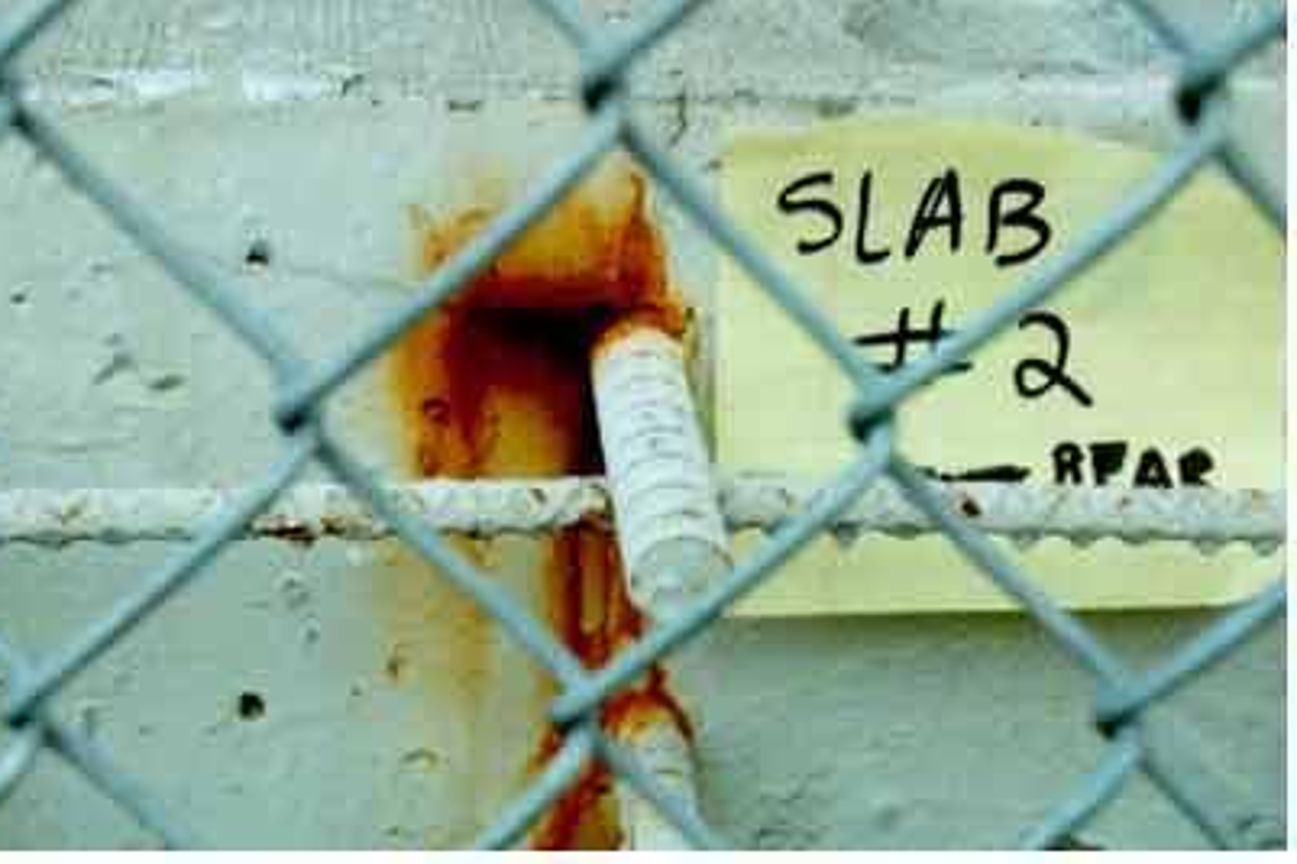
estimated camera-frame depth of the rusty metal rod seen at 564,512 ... 48.6 centimeters
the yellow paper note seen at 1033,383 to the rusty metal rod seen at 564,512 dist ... 8.3 centimeters
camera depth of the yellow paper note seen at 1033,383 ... 51.4 centimeters
